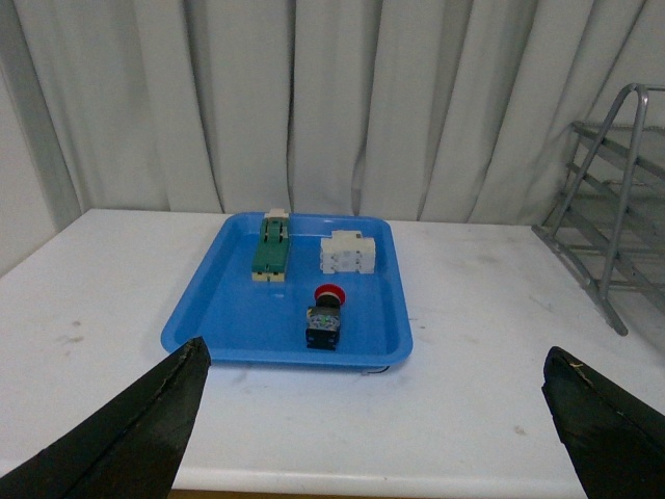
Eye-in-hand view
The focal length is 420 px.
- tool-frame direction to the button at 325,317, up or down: down
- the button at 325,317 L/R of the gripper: left
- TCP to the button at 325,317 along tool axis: 28 centimeters
